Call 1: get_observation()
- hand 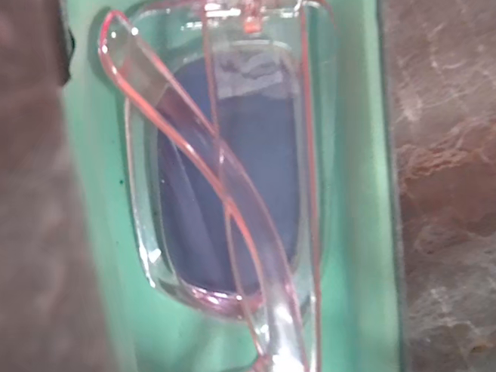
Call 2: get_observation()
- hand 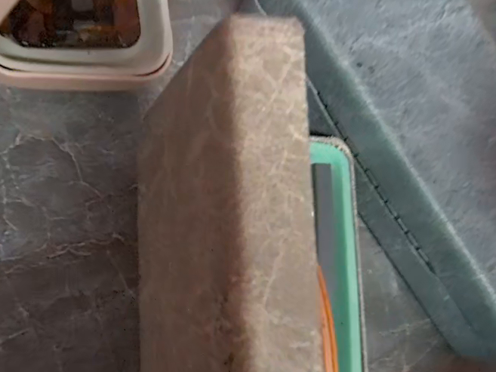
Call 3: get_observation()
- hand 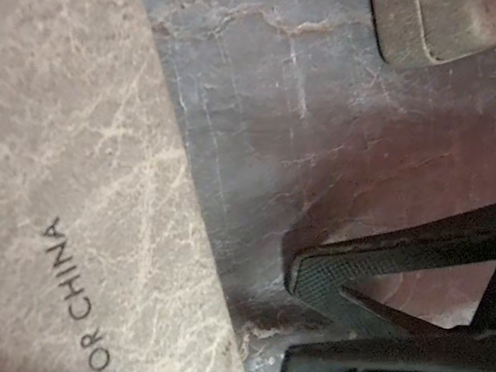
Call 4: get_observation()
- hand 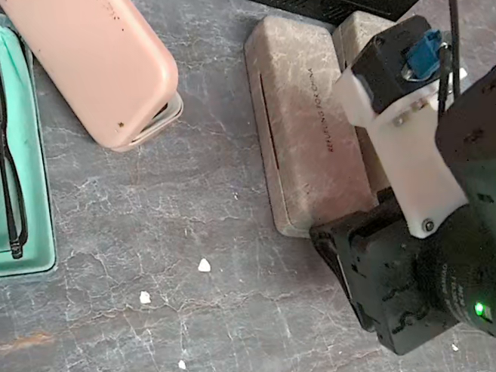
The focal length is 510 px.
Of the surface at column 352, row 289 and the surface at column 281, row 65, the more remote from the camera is the surface at column 281, row 65.
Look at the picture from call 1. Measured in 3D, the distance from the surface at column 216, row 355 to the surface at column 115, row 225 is 3.9cm.
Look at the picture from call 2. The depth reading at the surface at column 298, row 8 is 18.5cm.
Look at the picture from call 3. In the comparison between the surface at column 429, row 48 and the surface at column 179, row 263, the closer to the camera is the surface at column 179, row 263.
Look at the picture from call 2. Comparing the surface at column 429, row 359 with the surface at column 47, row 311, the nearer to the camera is the surface at column 47, row 311.
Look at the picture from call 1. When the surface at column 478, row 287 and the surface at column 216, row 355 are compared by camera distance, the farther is the surface at column 478, row 287.
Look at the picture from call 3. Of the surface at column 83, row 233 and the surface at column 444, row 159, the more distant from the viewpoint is the surface at column 444, row 159.
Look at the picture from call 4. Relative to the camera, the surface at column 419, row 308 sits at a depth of 28.7cm.
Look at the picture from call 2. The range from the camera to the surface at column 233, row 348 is 9.1cm.
